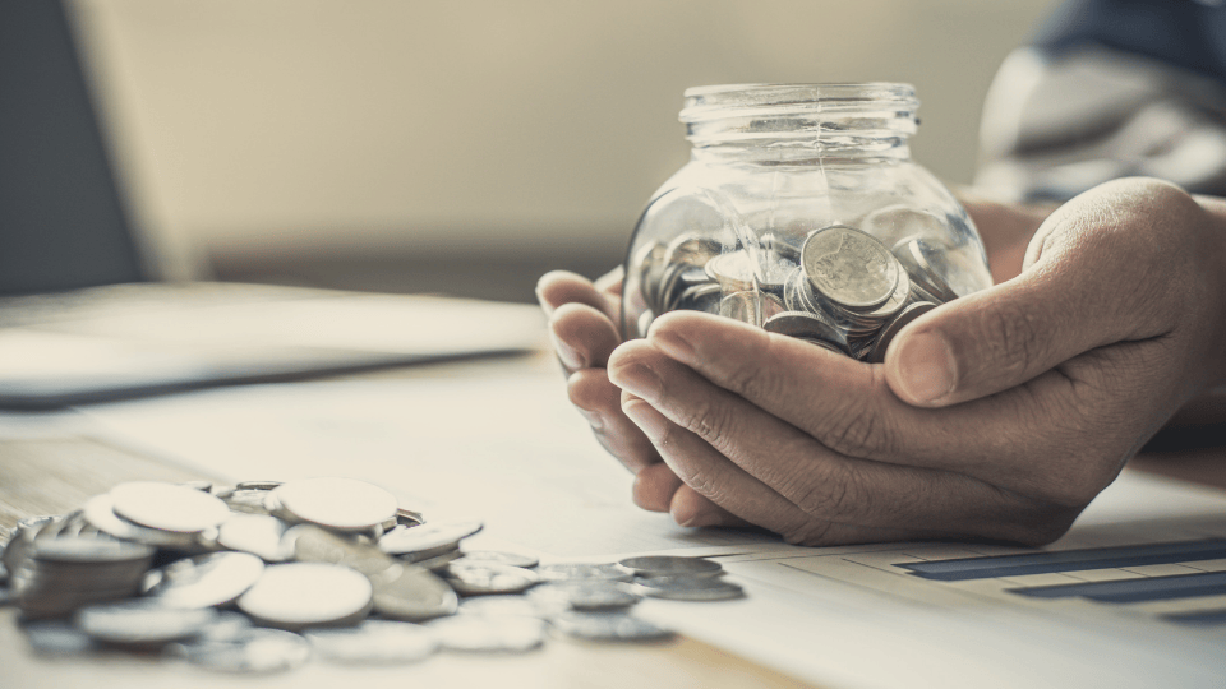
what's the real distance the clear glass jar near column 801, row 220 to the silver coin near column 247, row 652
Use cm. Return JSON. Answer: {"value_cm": 15.4}
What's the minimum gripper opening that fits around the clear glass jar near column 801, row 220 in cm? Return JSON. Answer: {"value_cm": 7.6}
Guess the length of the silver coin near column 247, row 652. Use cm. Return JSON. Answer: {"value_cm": 2.6}
